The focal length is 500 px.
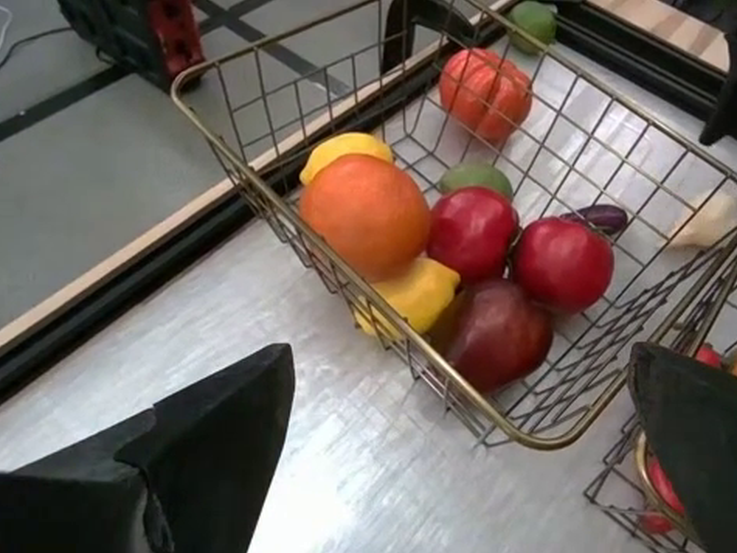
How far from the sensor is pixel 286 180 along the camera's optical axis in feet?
1.344

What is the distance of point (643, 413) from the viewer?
0.316 ft

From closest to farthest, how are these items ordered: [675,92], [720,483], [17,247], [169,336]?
1. [720,483]
2. [169,336]
3. [675,92]
4. [17,247]

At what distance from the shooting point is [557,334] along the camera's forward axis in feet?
1.172

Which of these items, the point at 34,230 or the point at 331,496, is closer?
the point at 331,496

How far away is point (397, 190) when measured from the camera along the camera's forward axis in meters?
0.290

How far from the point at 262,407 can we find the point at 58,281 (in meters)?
1.486

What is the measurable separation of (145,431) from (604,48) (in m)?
0.605

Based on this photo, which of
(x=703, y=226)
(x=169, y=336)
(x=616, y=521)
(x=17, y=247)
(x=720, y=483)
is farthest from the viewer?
(x=17, y=247)

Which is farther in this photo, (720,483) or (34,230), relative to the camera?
(34,230)

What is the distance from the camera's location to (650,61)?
533 mm

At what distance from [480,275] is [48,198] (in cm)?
152.2

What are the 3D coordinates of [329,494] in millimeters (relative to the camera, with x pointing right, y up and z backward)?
(-22, -128, -296)

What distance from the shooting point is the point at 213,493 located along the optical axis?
0.249 ft

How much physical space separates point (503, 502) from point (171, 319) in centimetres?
24.6

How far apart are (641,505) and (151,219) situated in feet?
4.705

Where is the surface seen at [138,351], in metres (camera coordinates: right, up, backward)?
(-0.148, -0.049, -0.339)

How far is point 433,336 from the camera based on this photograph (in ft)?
1.023

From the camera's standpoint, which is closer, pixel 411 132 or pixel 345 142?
pixel 345 142

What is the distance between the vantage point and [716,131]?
363 mm

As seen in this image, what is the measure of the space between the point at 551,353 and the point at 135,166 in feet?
4.960

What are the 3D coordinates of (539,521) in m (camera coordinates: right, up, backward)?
(0.102, -0.146, -0.289)

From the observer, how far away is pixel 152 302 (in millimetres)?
359
